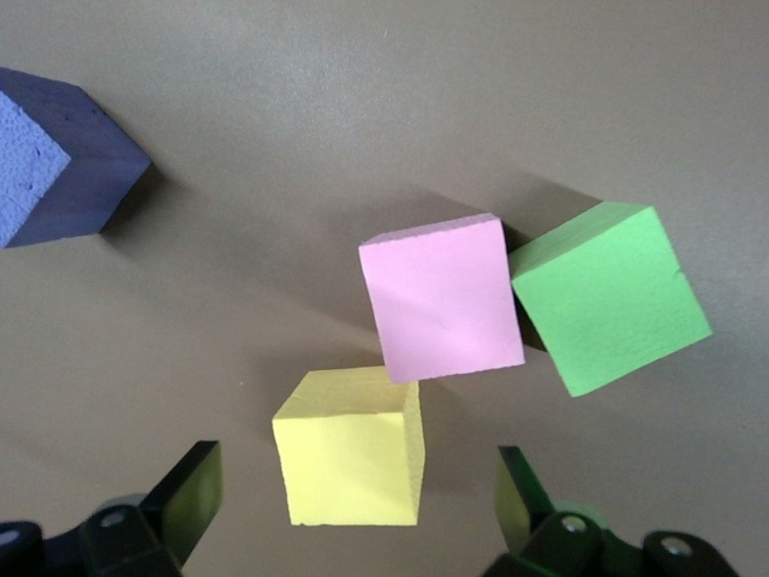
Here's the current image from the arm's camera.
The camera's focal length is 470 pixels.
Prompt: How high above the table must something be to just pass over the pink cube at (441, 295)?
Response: 60 mm

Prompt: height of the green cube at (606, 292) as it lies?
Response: 60 mm

